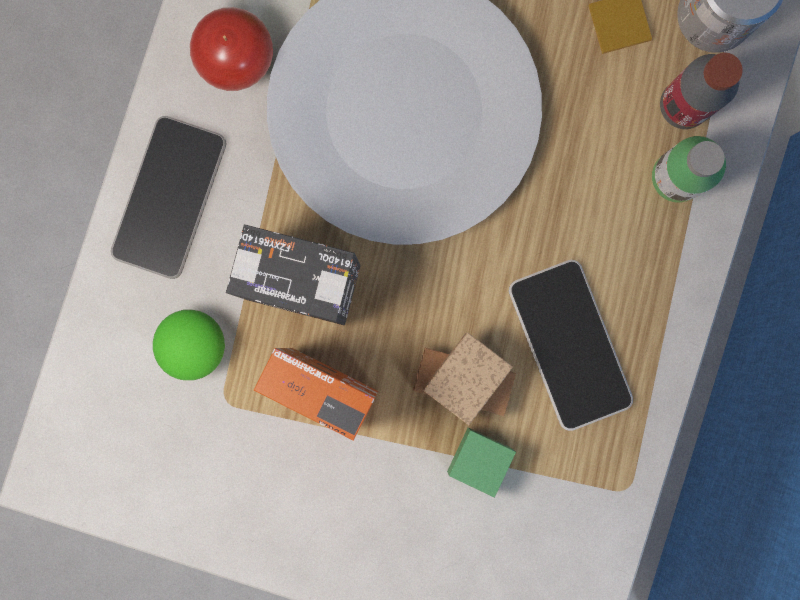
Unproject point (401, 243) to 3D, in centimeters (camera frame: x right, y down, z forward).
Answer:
(0.1, -5.3, 116.8)

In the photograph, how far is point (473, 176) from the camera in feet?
3.889

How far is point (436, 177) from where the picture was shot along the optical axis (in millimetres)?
1191

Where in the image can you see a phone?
[570,345]

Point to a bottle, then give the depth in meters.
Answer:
[689, 169], 1.096 meters

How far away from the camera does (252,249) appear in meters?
1.035

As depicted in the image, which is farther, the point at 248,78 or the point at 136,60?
the point at 136,60

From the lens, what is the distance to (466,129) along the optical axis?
1192mm

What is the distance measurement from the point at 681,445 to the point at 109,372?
1.027m

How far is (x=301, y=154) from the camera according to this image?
3.872 ft

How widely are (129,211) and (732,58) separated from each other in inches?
22.51

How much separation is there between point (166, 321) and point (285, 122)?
0.221 meters

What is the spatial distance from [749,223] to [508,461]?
0.942 metres

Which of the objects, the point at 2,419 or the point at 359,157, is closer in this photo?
the point at 359,157

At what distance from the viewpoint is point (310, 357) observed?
1175 millimetres

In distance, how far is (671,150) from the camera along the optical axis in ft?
3.699

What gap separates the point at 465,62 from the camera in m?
1.195

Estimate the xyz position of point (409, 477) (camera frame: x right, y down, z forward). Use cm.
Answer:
(0.9, 17.0, 118.3)
